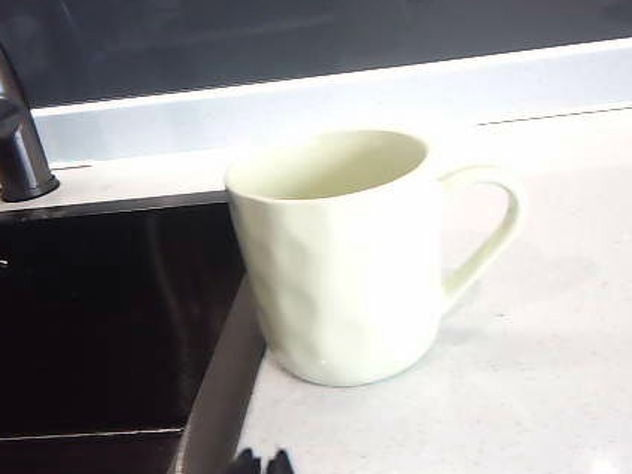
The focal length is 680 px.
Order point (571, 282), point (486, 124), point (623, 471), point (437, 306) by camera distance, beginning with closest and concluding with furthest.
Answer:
point (623, 471) < point (437, 306) < point (571, 282) < point (486, 124)

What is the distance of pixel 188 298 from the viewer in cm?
52.2

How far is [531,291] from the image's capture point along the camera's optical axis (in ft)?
1.13

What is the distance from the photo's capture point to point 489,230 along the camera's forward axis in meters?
0.41

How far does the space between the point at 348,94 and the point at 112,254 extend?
0.24 metres

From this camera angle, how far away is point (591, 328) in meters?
0.31

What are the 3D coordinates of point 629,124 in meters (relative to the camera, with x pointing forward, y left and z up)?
(0.542, -0.253, 0.091)

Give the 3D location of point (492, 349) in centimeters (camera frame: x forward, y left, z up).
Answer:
(30.5, -7.9, -5.1)

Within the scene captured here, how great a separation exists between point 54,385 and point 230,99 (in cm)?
28.1

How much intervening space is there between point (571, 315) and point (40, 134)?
0.51 m

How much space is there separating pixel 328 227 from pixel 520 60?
37.9 cm

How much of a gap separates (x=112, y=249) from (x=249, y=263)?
253mm

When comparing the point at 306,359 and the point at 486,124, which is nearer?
the point at 306,359

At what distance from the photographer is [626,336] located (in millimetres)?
300

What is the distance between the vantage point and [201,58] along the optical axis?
0.61 metres

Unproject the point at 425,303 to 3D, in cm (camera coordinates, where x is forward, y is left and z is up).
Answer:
(29.2, -4.7, -2.9)

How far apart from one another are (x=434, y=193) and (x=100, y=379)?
37.8cm

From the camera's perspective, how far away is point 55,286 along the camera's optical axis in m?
0.53

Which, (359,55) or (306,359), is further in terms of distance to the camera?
(359,55)

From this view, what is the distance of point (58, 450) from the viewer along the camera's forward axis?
0.57m

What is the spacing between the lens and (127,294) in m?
0.52

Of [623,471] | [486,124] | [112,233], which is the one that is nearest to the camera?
[623,471]

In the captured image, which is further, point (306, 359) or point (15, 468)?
point (15, 468)
